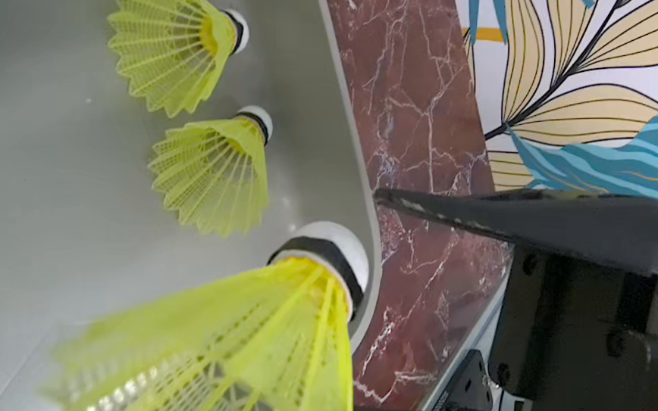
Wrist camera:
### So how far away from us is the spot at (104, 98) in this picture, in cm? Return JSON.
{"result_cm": 26.1}

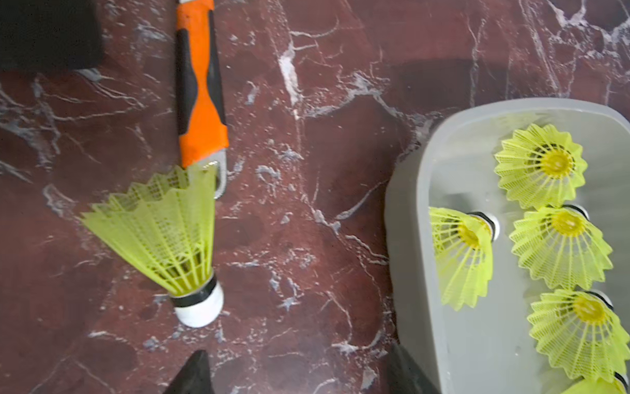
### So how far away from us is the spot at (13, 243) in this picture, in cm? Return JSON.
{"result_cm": 17.1}

